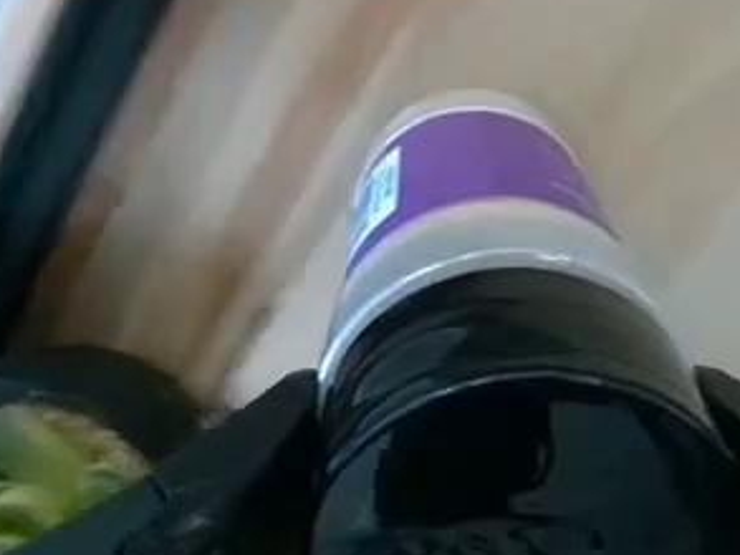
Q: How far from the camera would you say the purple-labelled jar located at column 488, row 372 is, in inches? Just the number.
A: 2.8
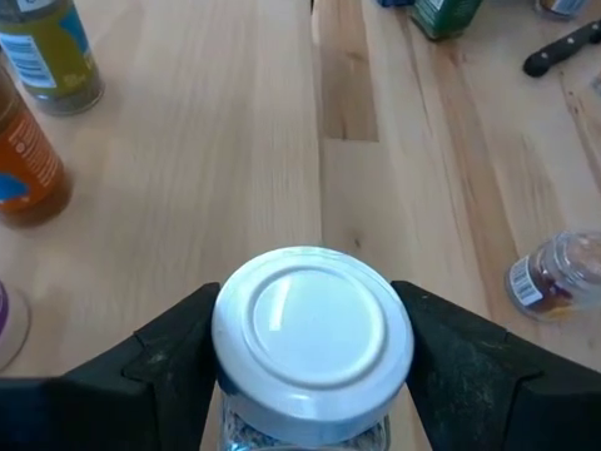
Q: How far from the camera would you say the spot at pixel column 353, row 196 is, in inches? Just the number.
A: 11.5
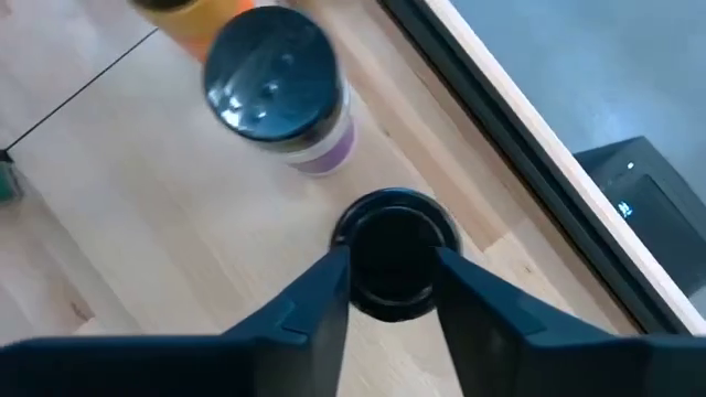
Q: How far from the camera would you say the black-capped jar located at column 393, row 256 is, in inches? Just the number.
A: 4.6
